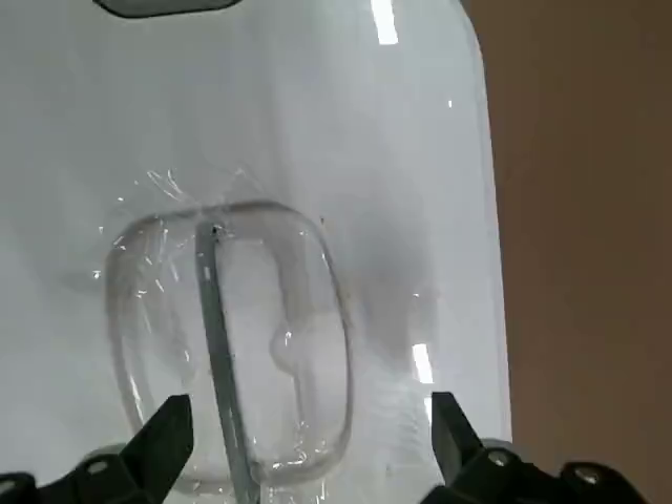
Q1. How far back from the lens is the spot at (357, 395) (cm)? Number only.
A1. 19.4

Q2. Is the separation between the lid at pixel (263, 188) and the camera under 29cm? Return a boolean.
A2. true

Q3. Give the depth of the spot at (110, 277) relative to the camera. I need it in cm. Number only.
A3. 18.3

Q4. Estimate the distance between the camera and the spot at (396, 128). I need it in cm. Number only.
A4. 17.8

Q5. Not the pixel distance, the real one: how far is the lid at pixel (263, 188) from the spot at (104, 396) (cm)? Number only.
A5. 12.2

